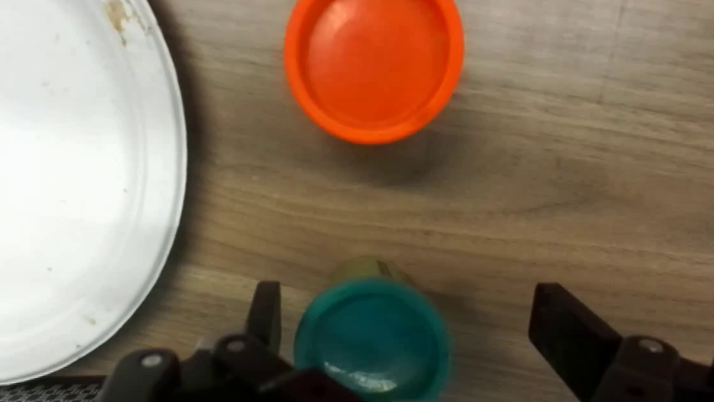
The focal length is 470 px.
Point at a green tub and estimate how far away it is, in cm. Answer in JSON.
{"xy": [374, 341], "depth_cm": 15.6}
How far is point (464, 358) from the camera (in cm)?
20.7
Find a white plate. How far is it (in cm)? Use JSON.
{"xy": [35, 211], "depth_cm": 20.9}
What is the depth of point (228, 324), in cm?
21.4
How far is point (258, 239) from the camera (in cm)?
20.4
